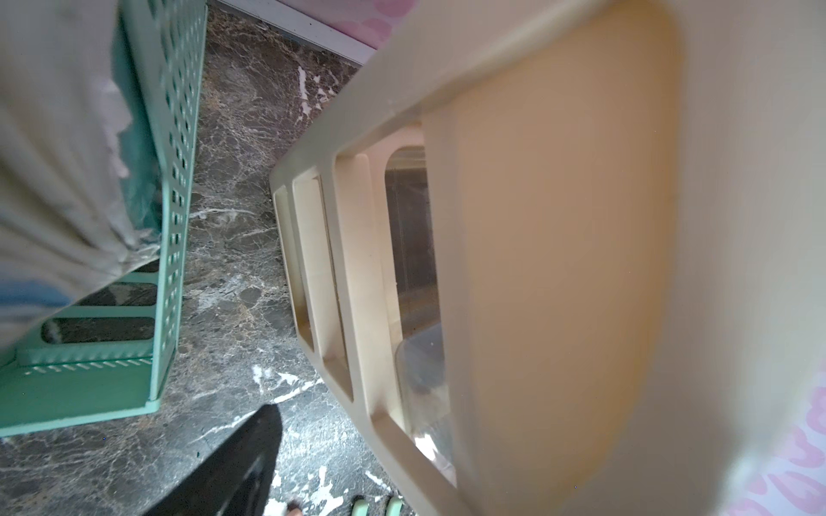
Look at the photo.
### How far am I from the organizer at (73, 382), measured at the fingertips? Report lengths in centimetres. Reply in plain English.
About 20.9 cm from the organizer at (73, 382).

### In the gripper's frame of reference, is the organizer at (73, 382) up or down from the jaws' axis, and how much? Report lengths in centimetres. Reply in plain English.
Go 5.0 cm down.

